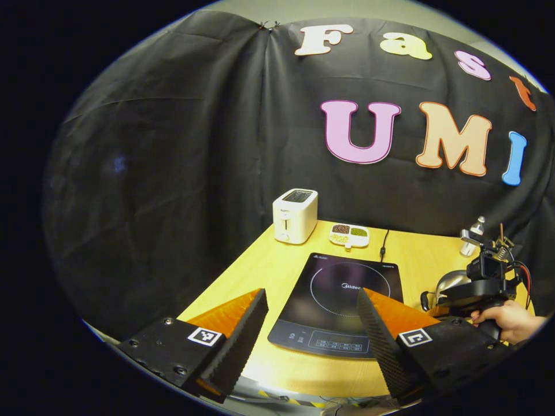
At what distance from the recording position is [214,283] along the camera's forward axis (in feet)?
1.51

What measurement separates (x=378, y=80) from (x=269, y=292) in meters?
0.91

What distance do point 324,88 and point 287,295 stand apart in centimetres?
84.7

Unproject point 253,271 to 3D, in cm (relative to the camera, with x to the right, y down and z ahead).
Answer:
(-7.6, 20.7, 51.1)

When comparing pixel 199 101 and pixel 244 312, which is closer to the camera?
pixel 244 312

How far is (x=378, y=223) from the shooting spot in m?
0.70

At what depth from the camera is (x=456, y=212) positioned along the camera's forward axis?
50.2 centimetres

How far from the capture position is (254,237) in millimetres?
966

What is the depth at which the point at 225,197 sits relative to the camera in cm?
77.3

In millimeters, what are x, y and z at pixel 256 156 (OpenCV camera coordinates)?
(-108, -279, 856)

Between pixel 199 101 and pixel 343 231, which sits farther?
pixel 343 231

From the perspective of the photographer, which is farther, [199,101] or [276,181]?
[276,181]

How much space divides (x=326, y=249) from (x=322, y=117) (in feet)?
1.92

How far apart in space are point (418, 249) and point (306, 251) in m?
0.43

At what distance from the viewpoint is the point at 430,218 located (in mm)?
575

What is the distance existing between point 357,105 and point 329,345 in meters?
0.84

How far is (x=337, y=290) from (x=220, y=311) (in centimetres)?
35.6

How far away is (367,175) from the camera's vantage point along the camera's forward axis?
65.3 centimetres

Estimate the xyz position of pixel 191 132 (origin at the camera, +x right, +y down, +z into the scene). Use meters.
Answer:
(-0.305, -0.285, 0.536)

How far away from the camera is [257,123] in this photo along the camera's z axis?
2.607 feet

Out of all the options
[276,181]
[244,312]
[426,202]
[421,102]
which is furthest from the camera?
[276,181]

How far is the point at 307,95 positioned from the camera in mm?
644

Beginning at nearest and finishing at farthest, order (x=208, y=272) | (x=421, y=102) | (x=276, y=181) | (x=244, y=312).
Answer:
(x=244, y=312), (x=421, y=102), (x=208, y=272), (x=276, y=181)
